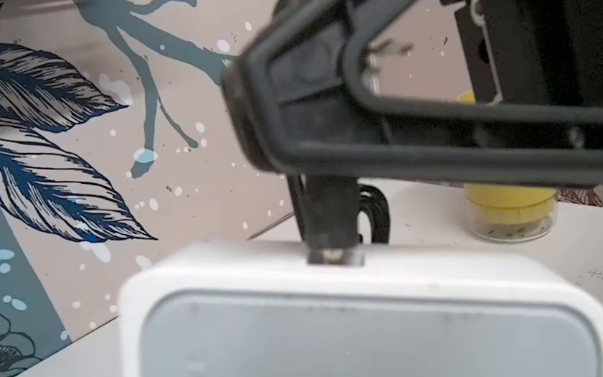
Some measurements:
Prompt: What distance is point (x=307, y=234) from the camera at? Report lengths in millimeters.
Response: 73 millimeters

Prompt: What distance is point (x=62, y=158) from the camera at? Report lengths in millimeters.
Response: 597 millimeters

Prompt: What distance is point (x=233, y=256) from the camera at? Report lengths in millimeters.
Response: 75 millimeters

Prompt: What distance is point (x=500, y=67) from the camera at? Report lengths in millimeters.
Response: 101 millimeters

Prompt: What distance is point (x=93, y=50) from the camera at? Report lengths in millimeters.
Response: 613 millimeters

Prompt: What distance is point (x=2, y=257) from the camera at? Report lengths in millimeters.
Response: 560 millimeters

